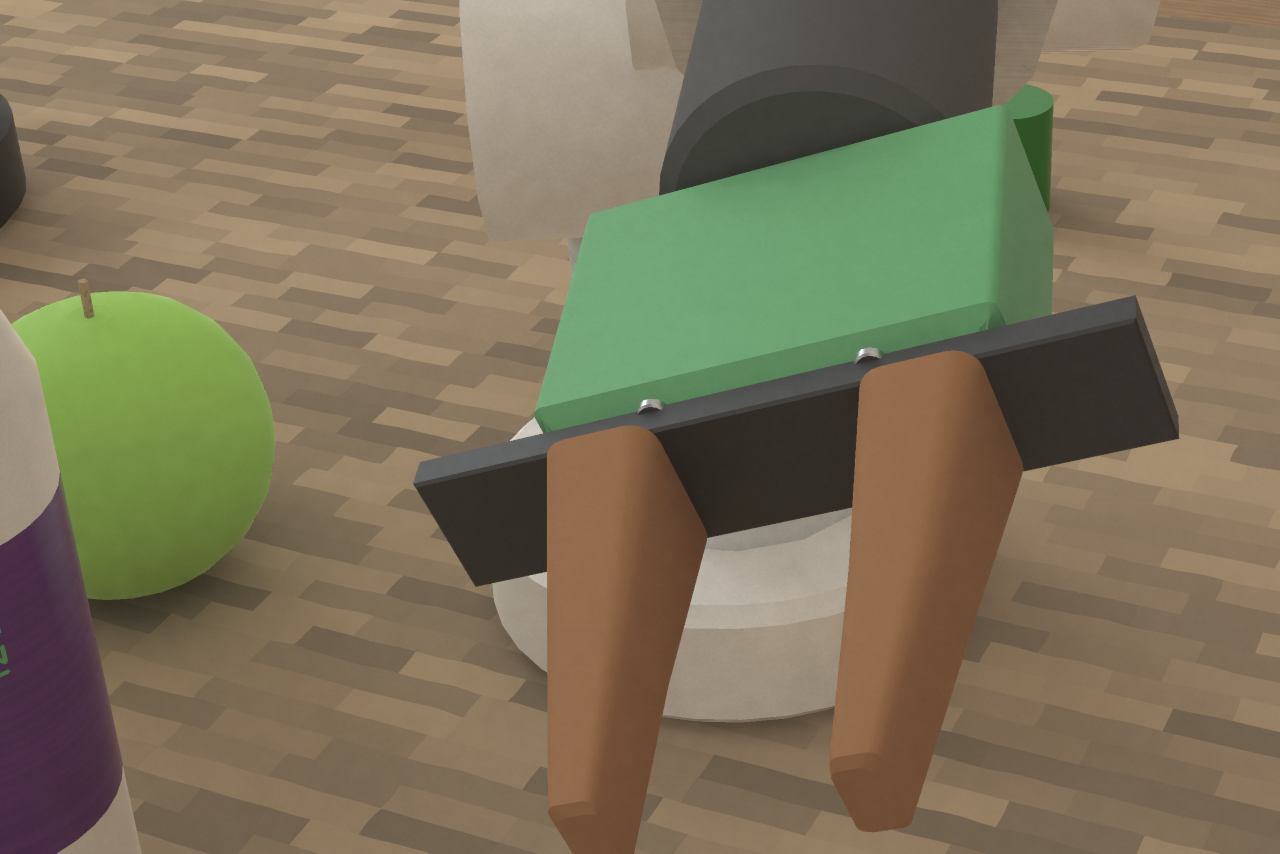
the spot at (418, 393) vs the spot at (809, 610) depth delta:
6.4 in
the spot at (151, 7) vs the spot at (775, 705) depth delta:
17.6 in
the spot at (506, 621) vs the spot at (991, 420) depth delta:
11.1 in
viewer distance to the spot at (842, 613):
22.5 in
